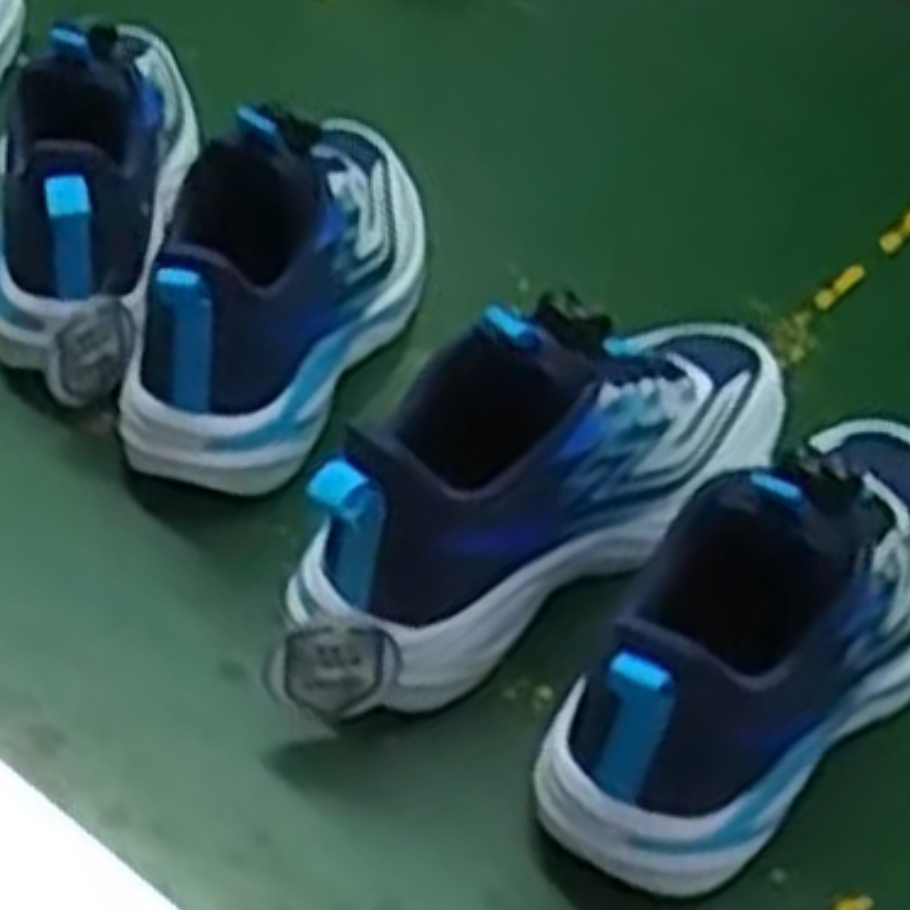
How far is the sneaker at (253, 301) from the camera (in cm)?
75.4
